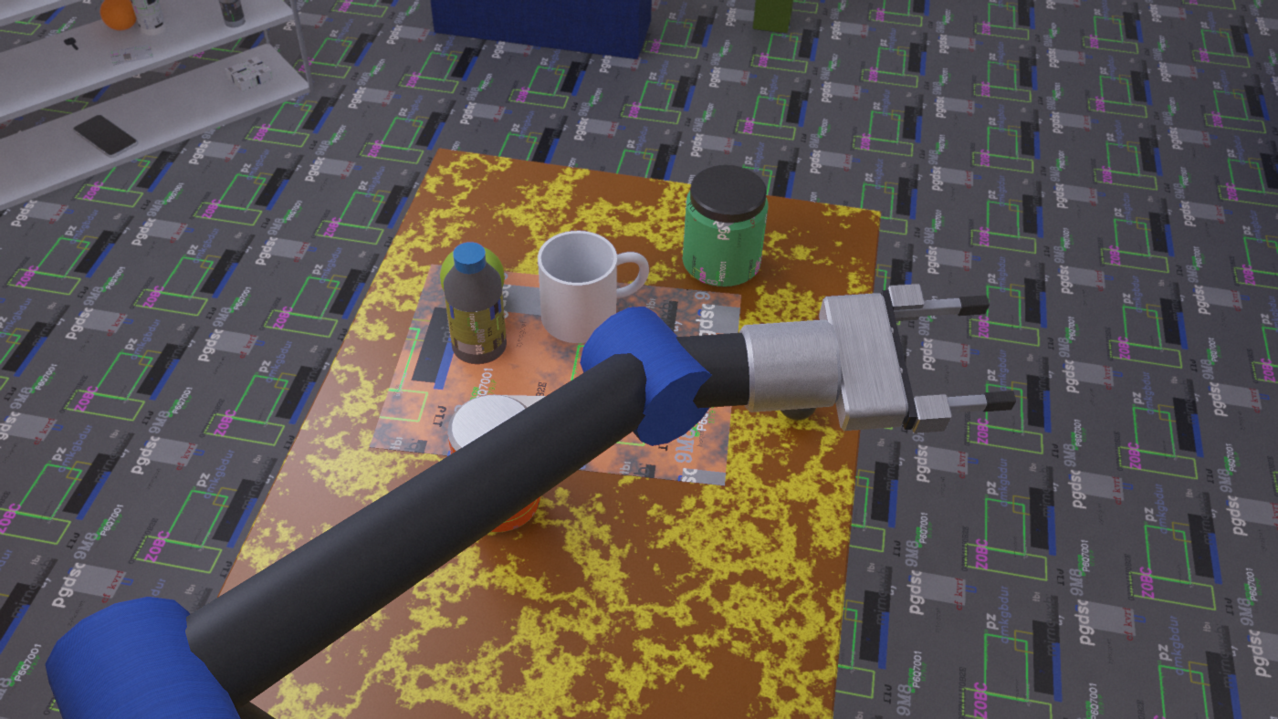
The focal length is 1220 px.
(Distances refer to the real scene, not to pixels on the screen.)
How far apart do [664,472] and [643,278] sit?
222mm

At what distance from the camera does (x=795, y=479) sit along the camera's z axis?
1130mm

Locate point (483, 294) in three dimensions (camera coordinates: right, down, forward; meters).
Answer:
(-0.148, -0.062, 1.152)

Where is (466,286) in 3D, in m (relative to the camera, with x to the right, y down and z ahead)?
(-0.163, -0.068, 1.147)

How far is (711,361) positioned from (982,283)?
184.6 cm

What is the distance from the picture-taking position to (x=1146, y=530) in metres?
2.157

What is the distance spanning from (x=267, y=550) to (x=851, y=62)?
7.877 feet

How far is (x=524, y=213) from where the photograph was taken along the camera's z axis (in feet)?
4.497

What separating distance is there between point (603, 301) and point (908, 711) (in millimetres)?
1044

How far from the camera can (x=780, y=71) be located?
3.070 m

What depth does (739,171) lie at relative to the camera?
1.263 meters

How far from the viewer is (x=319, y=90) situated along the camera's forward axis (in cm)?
297.4

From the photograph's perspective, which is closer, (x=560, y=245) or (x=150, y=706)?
(x=150, y=706)

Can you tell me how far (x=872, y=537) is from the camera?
2.134m

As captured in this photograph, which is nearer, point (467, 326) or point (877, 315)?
point (877, 315)

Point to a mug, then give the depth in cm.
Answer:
[585, 300], 119.5 cm

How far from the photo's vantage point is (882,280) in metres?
2.570

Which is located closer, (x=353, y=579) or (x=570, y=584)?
(x=353, y=579)
